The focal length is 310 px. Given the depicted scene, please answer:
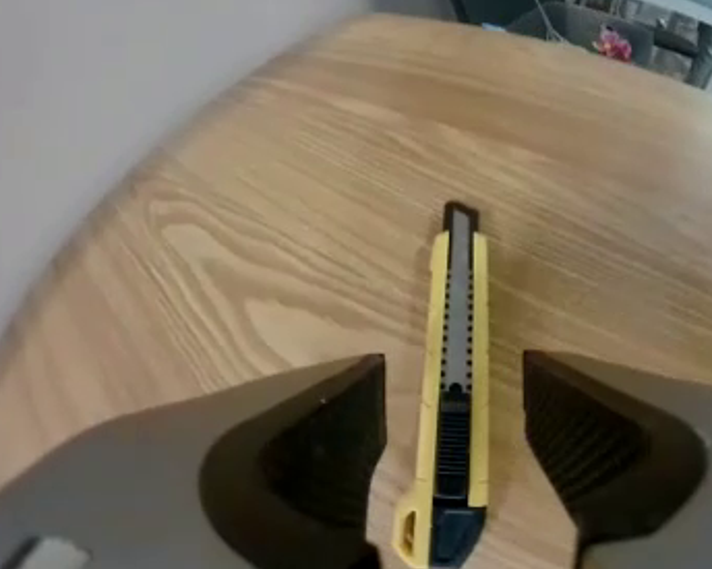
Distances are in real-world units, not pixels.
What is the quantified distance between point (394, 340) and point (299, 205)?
0.11 metres

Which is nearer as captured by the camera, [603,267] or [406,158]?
[603,267]

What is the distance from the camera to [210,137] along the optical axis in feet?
0.94

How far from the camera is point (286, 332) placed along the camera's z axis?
0.18 m

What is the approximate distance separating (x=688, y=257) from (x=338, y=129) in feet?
0.89

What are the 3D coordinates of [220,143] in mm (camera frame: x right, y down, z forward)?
(-132, -122, 277)

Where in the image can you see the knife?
(454, 303)

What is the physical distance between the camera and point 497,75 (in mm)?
220

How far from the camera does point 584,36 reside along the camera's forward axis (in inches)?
16.60

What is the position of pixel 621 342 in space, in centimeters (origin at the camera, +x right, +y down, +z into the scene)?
(12.7, 3.7, 12.1)

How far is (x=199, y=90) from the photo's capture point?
30.3 cm

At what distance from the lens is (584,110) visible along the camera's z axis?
0.18 m

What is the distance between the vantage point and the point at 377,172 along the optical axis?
0.21m

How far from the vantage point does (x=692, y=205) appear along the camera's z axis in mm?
123

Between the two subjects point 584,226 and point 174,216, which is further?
point 174,216

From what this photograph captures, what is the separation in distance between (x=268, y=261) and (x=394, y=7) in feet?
1.65

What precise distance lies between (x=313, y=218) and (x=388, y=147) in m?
0.07

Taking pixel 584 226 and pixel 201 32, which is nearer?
pixel 584 226
